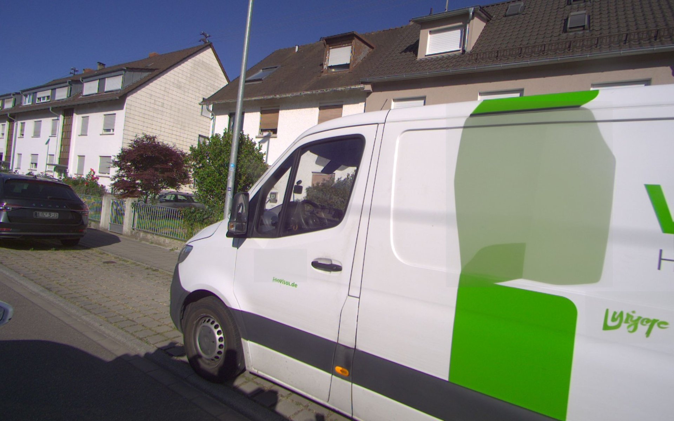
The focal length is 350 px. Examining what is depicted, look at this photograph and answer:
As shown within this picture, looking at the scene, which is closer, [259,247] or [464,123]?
[464,123]

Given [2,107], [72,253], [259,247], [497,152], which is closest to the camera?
[497,152]

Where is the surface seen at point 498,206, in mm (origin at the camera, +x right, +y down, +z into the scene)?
(835, -67, 1810)

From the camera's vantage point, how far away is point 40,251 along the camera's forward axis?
23.7 feet

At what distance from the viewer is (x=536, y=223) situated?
2.07 m

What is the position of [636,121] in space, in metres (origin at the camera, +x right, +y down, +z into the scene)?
(1.35, -0.43, 1.57)

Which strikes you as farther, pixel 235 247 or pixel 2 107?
pixel 2 107

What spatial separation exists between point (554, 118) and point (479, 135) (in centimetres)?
35

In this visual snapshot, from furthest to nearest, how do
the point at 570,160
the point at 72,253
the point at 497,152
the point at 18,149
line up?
the point at 18,149 → the point at 72,253 → the point at 497,152 → the point at 570,160

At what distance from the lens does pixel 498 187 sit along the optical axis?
1.82 m

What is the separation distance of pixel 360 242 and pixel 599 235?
4.00 ft

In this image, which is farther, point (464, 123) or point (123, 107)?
point (123, 107)

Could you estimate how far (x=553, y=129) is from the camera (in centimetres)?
173

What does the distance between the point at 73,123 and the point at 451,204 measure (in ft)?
105

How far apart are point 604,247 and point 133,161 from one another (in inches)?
599

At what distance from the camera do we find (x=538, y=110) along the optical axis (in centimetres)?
179

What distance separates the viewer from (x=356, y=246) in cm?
220

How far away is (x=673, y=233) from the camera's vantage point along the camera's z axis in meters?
1.45

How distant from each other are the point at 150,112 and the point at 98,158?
4760mm

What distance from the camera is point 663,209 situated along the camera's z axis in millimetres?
1479

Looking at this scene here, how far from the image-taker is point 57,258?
6671 millimetres

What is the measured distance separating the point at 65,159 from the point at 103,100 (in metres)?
7.57

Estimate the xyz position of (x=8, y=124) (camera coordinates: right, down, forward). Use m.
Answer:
(-31.75, -8.84, 33.36)
